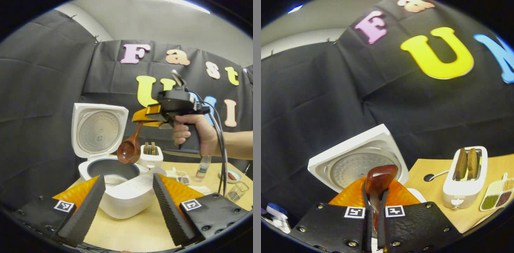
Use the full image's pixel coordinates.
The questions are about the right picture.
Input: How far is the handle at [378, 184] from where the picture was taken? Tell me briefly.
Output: Around 9.4 cm.
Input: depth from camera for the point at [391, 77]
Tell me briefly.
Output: About 56.0 cm from the camera.
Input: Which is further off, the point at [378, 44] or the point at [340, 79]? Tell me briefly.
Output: Probably the point at [340, 79].
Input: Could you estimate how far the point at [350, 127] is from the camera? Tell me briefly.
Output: Estimated at 75.3 cm.
